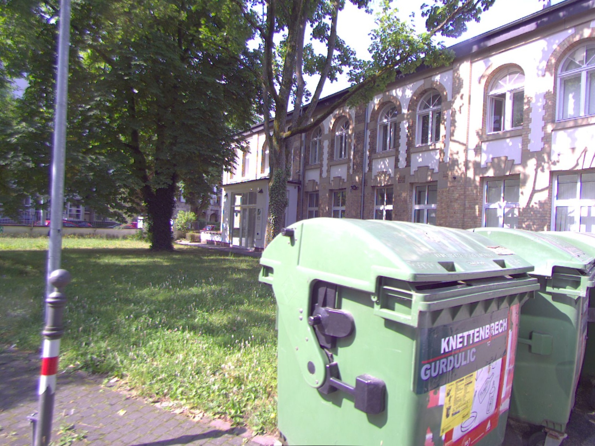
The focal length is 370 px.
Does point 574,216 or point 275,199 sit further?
point 275,199

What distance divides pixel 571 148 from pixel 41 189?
55.0ft

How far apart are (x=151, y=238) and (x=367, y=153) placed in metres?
16.0

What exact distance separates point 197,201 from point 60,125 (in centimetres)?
936

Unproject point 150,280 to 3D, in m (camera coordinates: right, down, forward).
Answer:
(-3.38, 1.28, 8.68)

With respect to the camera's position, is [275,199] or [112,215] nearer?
[112,215]

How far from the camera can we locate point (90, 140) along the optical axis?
14636 mm

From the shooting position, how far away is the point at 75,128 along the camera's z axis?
54.0ft

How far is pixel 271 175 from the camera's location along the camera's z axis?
24693mm

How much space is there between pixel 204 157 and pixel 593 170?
12.5m

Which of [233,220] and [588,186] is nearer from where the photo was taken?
[588,186]

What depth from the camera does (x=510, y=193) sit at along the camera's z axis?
468 inches

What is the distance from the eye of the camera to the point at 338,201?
1873cm

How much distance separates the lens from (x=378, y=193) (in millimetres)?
16360

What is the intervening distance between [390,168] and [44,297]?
1304 centimetres

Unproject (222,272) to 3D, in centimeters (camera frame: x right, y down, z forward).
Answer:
(-210, 135, 1054)

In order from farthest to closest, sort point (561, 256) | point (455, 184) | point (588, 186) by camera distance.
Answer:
point (455, 184), point (588, 186), point (561, 256)

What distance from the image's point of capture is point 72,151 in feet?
44.6

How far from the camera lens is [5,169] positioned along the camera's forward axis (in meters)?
9.08

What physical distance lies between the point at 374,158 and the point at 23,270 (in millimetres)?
13118

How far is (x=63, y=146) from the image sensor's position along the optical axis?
43.5ft

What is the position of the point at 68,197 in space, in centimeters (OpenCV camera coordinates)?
(-799, -87, 1339)

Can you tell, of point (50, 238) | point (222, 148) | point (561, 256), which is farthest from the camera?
point (50, 238)
